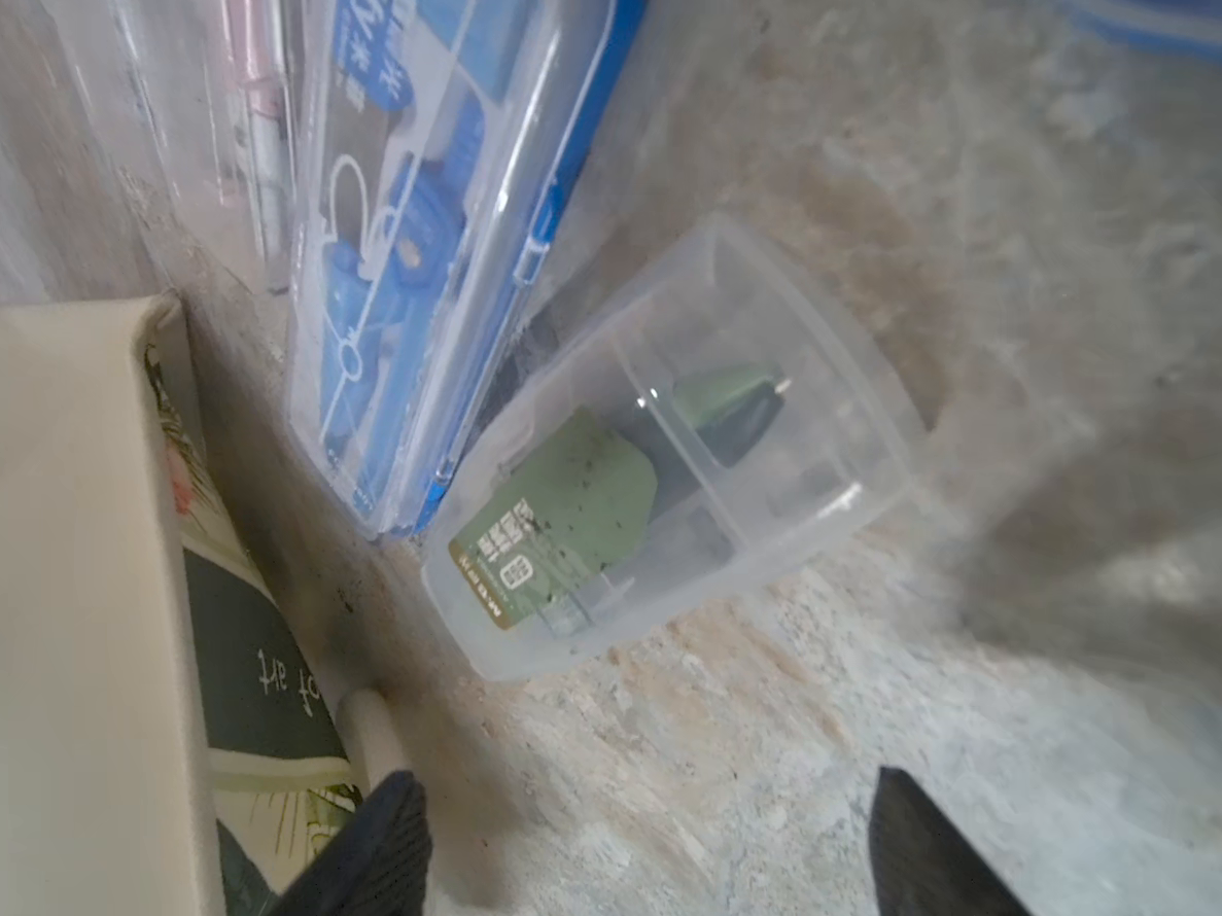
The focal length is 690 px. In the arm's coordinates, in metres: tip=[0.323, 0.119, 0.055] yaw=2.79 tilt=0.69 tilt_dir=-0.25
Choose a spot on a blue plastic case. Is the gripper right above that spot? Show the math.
Blue plastic case: pixel (451, 156)
Where the gripper would land: (791, 611)
Gap right in the image ≈ -0.061 m
Gap up in the image ≈ 0.067 m
Image right, in the arm's axes = (cos(yaw), sin(yaw)) = (cos(2.79), sin(2.79)) = (-0.939, 0.344)
Image up, in the arm's axes = (-sin(yaw), cos(yaw)) = (-0.344, -0.939)
Move = gap right × image right + gap up × image up = -0.061 × (-0.939, 0.344) + 0.067 × (-0.344, -0.939) = (0.034, -0.084) m
Goal = tip + move = (0.323, 0.119) + (0.034, -0.084) = (0.357, 0.035) m
Length of the move = √(0.034² + (-0.084)²) = 0.091 m
Lined up (within 0.02 m)? 0.091 ≥ 0.02, so no
